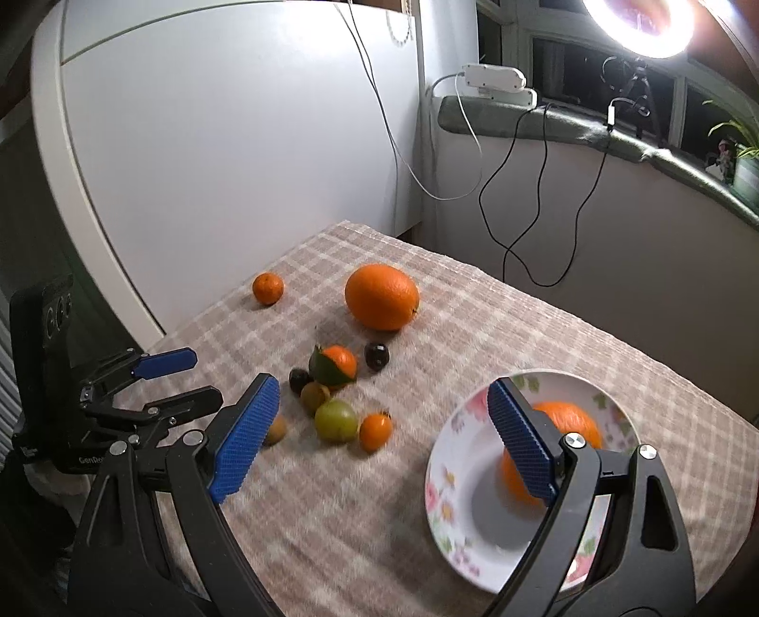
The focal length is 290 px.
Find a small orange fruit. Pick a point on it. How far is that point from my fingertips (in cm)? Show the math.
Where the fingertips would meet: pixel (383, 380), depth ≈ 12.9 cm
Small orange fruit: pixel (267, 285), depth ≈ 33.2 cm
Ahead = object depth − fingertip depth = 33.2 − 12.9 = 20.3 cm
Right of the fingertips ≈ -13.8 cm
Down from the fingertips ≈ -5.3 cm
Distance = √(ahead² + right² + down²) = √(20.3² + (-13.8)² + (-5.3)²) = 25.1 cm
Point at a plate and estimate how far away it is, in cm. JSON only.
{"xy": [483, 530], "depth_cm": 14.4}
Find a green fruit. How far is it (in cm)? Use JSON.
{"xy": [336, 420], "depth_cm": 20.7}
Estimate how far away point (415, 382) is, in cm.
25.4
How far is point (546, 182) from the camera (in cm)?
44.5
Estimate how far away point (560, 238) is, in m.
0.49
